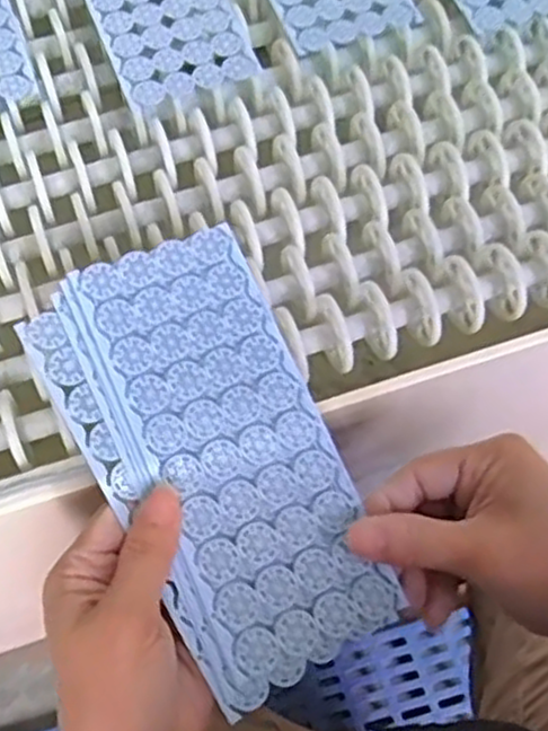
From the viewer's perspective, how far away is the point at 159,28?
495 millimetres

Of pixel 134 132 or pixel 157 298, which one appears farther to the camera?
pixel 134 132

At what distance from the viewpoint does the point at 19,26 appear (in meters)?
0.489

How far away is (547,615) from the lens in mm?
333

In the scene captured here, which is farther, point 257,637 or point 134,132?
point 134,132

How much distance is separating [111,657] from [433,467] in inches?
6.09

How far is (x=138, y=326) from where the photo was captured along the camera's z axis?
1.208ft

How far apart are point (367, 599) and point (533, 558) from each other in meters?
0.068

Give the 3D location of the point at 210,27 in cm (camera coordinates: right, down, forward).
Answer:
(-3.8, -19.9, 49.7)

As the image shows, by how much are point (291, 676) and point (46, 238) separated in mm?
257

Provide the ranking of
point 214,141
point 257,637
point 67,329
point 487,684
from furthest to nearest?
point 487,684
point 214,141
point 67,329
point 257,637

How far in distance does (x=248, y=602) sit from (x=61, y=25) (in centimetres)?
36.9

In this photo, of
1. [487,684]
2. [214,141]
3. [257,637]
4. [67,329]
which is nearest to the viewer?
[257,637]

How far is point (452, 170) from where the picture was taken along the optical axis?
0.468 meters

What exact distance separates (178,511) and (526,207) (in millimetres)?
269

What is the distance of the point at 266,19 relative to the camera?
526mm

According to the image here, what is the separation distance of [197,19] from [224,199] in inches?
4.62

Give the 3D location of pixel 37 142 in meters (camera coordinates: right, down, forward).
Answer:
(-0.137, -0.129, 0.481)

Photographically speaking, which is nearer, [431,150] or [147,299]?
[147,299]

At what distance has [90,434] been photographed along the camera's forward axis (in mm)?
353

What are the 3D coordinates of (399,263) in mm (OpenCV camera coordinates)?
(65, -53, 441)

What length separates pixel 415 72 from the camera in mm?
514

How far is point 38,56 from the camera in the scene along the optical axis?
0.494 meters
